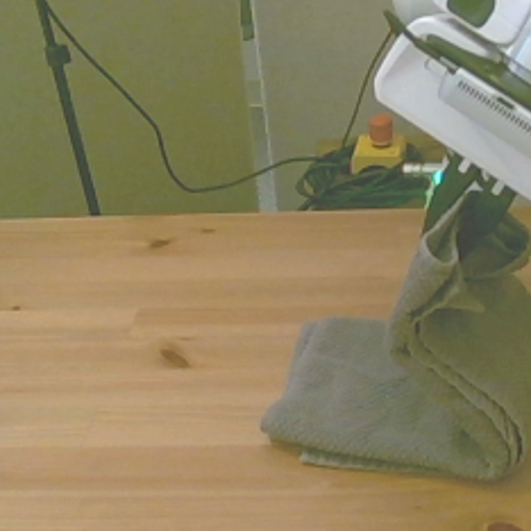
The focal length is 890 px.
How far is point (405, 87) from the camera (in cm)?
61.8
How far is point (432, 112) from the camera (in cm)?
61.6
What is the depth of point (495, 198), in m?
0.623
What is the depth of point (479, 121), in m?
0.604
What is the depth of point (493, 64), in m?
0.587
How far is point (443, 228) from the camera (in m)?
0.647
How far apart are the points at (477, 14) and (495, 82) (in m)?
0.049
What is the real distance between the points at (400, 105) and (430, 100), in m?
0.022
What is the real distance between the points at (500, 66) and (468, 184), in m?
0.087
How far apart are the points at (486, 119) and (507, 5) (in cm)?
7.8
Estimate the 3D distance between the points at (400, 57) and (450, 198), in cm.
10.4
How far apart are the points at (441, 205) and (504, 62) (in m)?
0.112
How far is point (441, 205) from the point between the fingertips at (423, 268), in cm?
5.8
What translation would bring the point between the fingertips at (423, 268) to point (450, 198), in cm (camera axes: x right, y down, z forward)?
1.7, -5.0, -3.9
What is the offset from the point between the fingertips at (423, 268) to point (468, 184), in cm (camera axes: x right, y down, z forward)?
2.9, -5.9, -4.7
